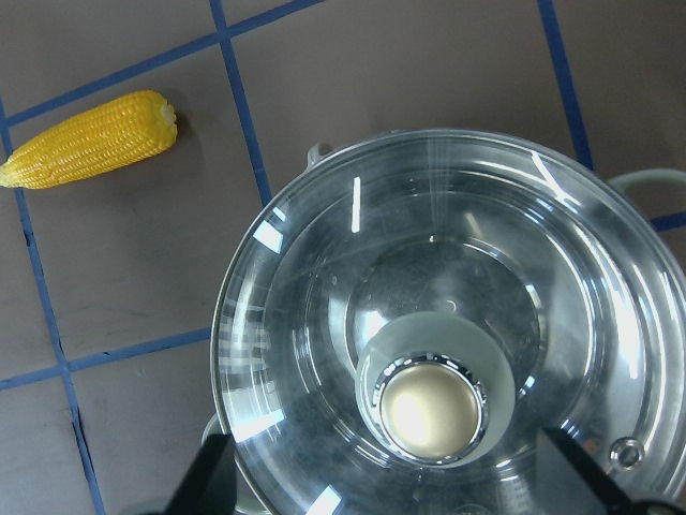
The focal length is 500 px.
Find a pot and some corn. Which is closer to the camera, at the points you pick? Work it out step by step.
Pot: at (446, 294), depth ≈ 33.8 cm
Corn: at (132, 128), depth ≈ 38.4 cm
Compare the depths: 33.8 < 38.4
Answer: pot
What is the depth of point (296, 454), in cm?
29.0
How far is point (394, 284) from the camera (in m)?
0.348
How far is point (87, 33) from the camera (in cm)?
44.0
